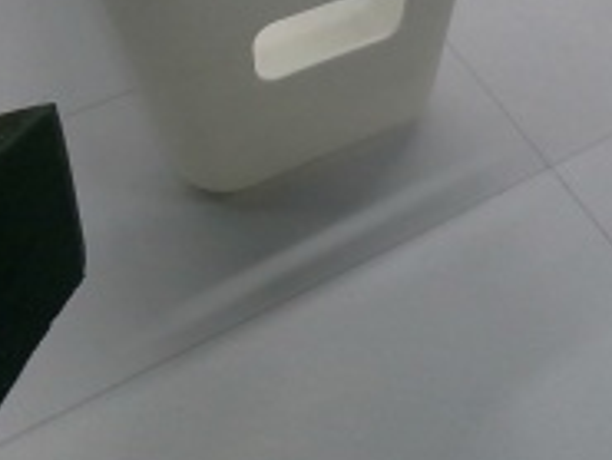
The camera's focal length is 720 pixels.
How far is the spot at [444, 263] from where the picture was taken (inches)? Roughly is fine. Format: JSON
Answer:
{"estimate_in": 8}
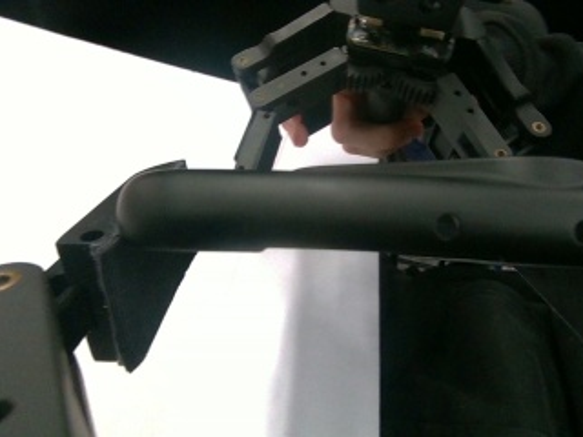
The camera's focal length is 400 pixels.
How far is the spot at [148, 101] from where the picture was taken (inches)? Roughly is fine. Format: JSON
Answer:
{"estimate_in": 18}
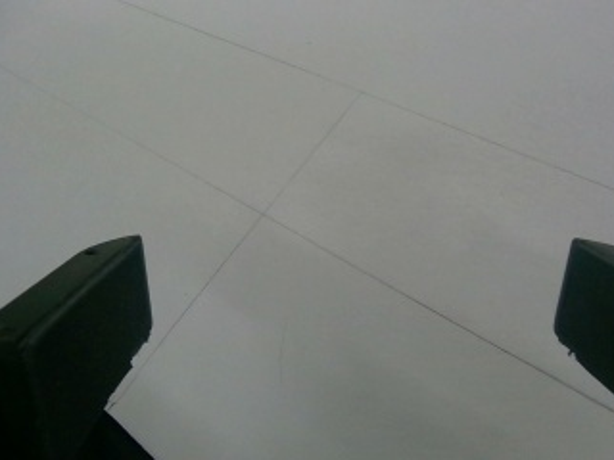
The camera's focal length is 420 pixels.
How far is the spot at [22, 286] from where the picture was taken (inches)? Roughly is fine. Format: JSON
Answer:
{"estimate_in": 8}
